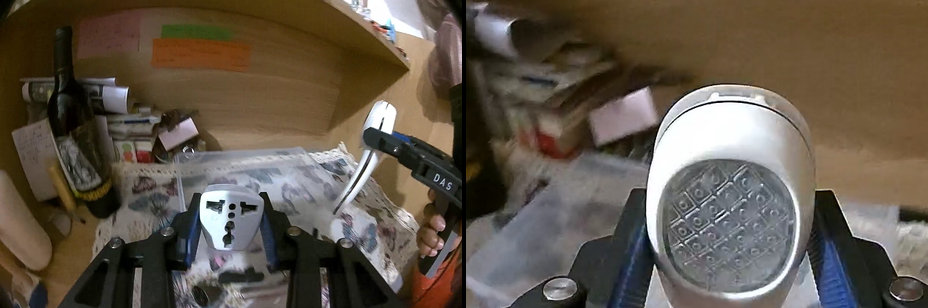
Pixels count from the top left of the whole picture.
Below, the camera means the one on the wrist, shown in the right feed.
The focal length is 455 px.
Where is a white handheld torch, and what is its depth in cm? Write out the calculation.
Position in the image: (730, 239)
Opposite edges: (655, 251), (800, 260)
Size in pixels = √((800 - 655)² + (260 - 251)²) = 145 px
Actual size ≈ 3.3 cm
Depth = focal length × actual size / size in pixels = 455 × 3.3 / 145 = 10.4 cm
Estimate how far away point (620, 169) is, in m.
0.369
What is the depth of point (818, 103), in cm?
42.3
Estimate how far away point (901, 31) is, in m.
0.369
